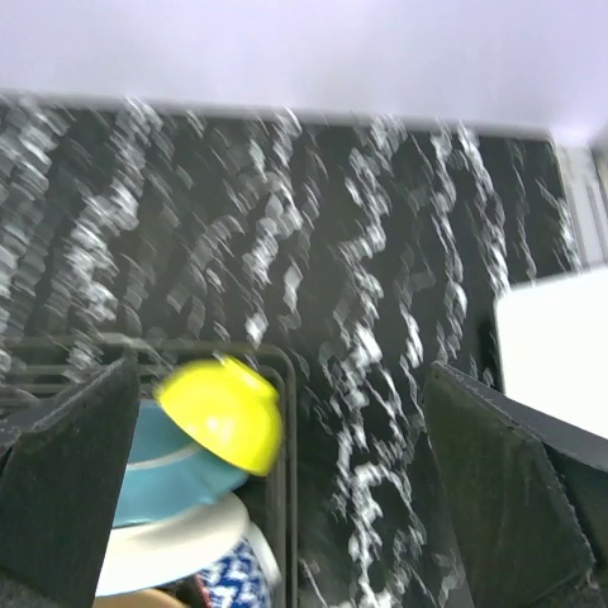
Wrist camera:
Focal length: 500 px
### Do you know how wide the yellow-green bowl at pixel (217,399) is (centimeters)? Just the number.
7.3

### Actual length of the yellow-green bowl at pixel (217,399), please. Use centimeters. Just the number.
10.5

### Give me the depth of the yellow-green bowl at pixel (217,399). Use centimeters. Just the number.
37.9

